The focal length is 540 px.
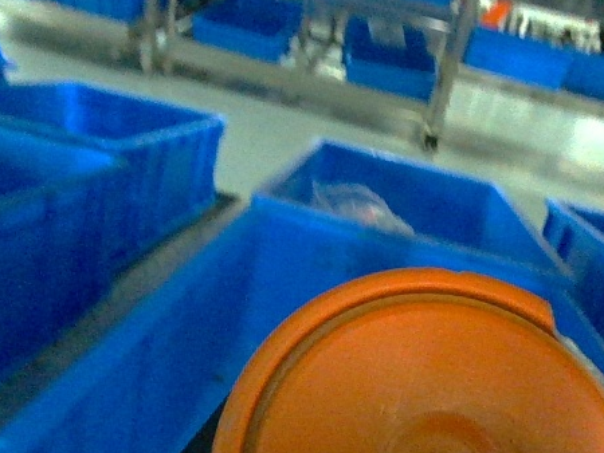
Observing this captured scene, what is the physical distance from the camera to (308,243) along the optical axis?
1.799 ft

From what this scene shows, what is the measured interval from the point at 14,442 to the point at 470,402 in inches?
7.81

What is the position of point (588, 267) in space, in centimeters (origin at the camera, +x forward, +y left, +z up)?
(76.5, -42.0, -6.0)

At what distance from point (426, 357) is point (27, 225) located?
17.65 inches

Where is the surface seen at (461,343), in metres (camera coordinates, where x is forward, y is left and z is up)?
(0.061, -0.019, -0.014)

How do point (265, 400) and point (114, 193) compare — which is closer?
point (265, 400)

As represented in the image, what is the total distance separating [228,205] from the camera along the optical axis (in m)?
1.007

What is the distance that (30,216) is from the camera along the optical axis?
1.450ft

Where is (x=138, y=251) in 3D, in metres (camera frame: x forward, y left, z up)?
(0.737, 0.221, -0.035)

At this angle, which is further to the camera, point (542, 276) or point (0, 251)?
point (542, 276)

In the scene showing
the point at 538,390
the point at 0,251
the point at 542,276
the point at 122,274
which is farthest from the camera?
the point at 122,274

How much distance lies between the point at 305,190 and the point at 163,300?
0.503 meters

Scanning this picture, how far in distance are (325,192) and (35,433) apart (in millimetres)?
591

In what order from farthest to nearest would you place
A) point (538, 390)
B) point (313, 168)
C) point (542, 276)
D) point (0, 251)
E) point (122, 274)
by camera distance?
1. point (313, 168)
2. point (122, 274)
3. point (542, 276)
4. point (0, 251)
5. point (538, 390)

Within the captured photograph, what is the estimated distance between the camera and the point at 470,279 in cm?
6.5

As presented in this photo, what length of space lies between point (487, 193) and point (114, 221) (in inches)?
25.72

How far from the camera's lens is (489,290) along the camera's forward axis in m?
0.064

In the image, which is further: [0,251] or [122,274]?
[122,274]

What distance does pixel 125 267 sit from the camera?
2.293 ft

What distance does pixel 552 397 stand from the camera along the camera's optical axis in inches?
2.35

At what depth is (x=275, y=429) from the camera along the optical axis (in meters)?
0.061

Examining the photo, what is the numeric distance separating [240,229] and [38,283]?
184 millimetres

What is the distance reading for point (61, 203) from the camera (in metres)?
0.479
